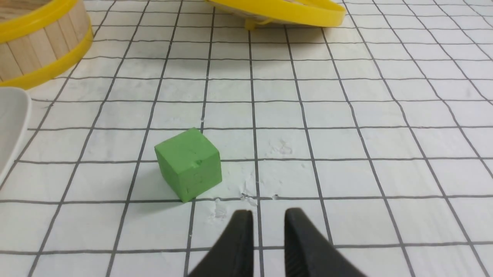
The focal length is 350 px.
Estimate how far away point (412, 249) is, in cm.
23.7
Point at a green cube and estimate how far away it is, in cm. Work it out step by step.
Location: (189, 160)
Opposite edges: (174, 136), (206, 190)
Size in the image = sqrt((206 - 174)**2 + (190 - 136)**2) = 63 px
Actual size ~ 4.7 cm
Distance from the camera = focal length * actual size / size in the image = 350 * 4.7 / 63 = 26.1 cm
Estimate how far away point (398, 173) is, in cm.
28.5
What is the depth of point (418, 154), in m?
0.30
